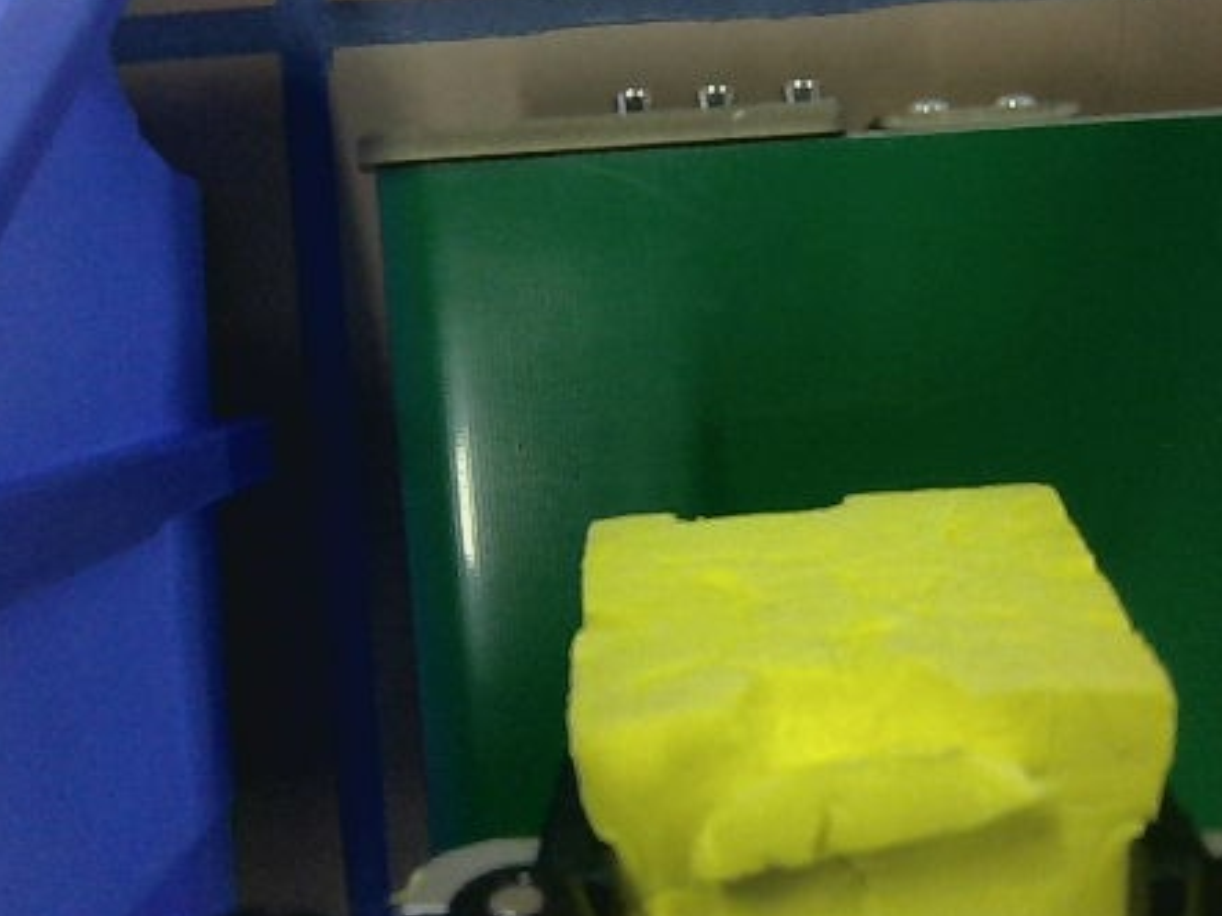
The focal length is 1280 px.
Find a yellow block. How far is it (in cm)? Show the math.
Location: (862, 699)
Opposite edges: (566, 729), (1176, 729)
Size in the image = 1176 − 566 = 610 px
Physical size ≈ 5.9 cm
Depth = focal length × physical size / size in the image = 1280 × 5.9 / 610 = 12.4 cm
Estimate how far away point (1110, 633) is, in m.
0.132
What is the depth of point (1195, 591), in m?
0.215
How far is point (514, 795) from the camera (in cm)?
21.5
